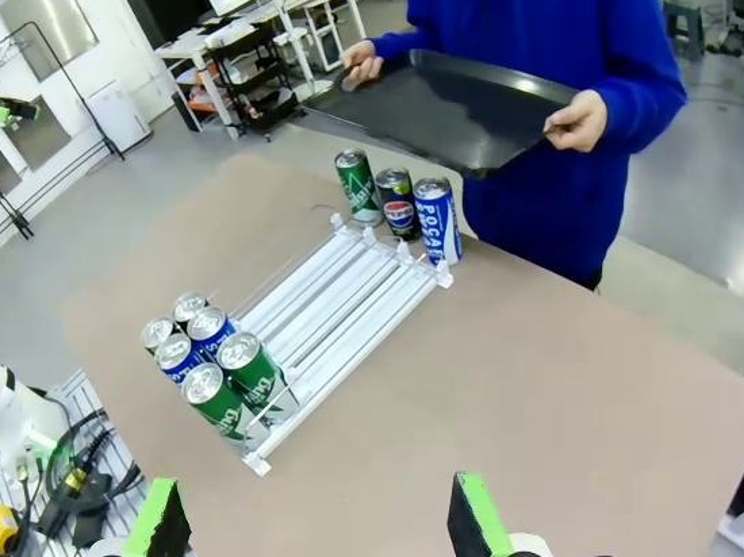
**Imagine showing someone this image flipped left-to-right; which object would they see farther right, the Pepsi can at (391, 183) or the green can at (206, 390)?**
the green can

**If the gripper were lined up over the Pepsi can at (391, 183) but meant to reach the green can at (206, 390), which way should it shift in the image, left or right?**
left

